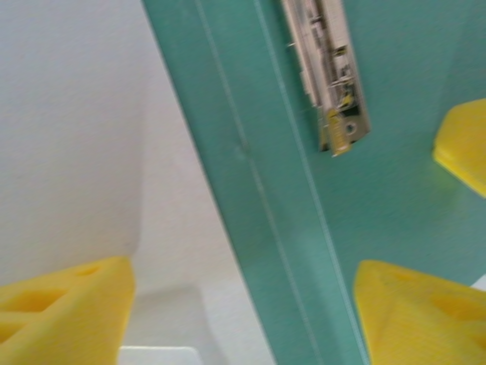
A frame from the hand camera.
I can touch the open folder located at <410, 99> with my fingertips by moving 3.0 inches right, 1.5 inches up and 2.8 inches forward.
